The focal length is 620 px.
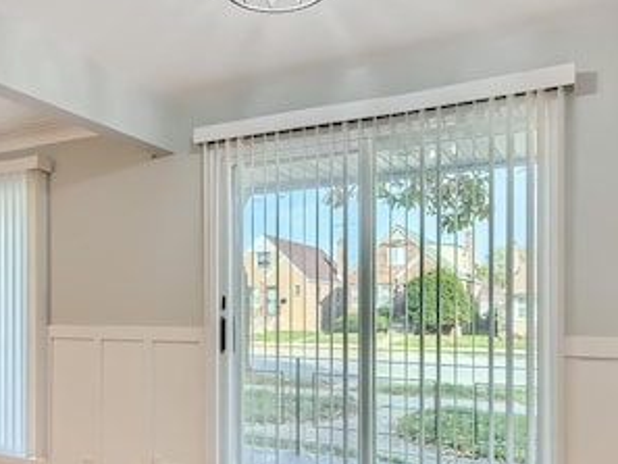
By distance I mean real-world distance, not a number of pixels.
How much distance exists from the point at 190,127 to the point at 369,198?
125cm

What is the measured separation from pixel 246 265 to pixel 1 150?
2.21 metres

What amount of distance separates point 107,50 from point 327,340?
184 centimetres

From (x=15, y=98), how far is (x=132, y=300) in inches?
59.6

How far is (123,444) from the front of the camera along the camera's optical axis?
3.74 meters

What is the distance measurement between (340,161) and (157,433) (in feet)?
6.52

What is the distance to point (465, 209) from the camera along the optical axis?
2.99 m

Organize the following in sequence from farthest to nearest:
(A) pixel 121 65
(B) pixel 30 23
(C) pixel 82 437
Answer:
1. (C) pixel 82 437
2. (A) pixel 121 65
3. (B) pixel 30 23

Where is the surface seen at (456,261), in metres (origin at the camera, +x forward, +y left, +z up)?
(2.98, -0.69, -0.15)

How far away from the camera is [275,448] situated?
3.32m

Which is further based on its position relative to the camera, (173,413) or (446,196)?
(173,413)

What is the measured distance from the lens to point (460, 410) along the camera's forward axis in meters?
2.90

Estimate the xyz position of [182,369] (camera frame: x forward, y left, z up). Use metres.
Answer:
(3.64, 0.78, -0.84)

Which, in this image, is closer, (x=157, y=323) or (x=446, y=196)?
(x=446, y=196)

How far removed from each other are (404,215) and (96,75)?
1729mm

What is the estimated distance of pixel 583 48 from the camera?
9.62 feet

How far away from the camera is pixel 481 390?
287 cm

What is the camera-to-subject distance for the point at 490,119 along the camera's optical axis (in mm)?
2990

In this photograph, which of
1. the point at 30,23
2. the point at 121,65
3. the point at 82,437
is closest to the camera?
the point at 30,23

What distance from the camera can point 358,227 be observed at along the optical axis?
10.6 feet

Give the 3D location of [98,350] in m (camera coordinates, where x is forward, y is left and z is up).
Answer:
(3.90, 1.39, -0.79)

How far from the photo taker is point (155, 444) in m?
3.66
